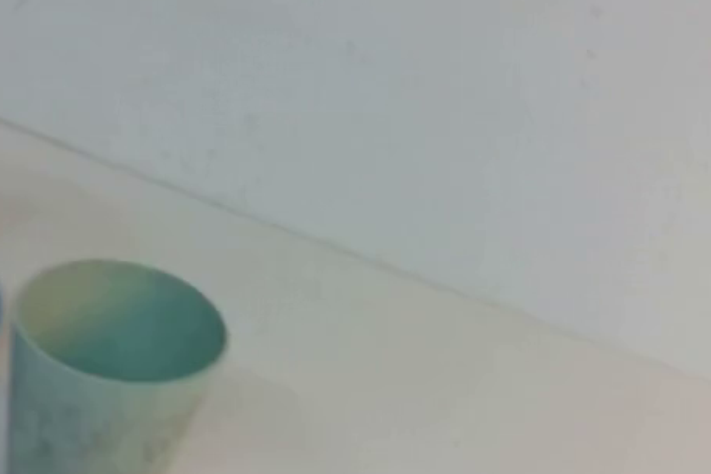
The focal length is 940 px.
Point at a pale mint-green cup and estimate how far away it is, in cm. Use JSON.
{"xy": [120, 344], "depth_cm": 37.8}
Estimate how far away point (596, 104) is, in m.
0.541
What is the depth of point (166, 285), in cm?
36.8
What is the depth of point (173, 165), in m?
0.622
